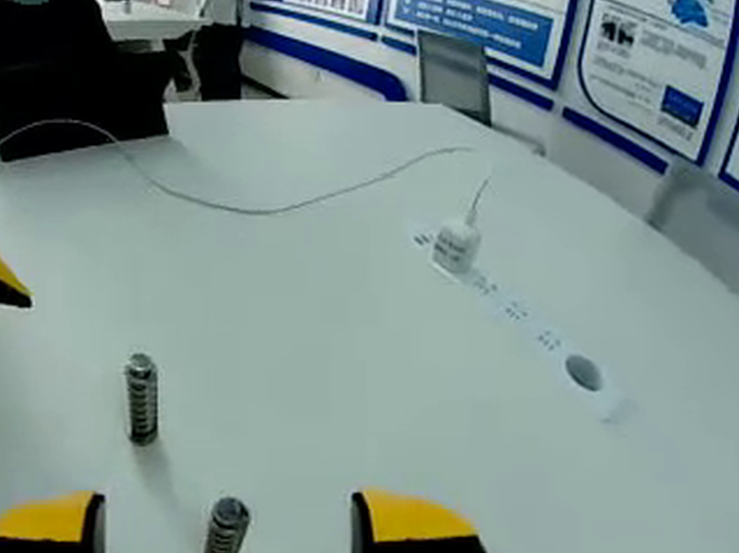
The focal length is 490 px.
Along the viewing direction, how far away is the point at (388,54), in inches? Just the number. 108.9
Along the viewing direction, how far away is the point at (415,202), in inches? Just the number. 22.8
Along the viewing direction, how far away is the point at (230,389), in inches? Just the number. 10.9
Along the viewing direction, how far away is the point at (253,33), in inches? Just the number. 147.8
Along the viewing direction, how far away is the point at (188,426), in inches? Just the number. 9.6
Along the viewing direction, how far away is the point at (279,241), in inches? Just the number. 16.9
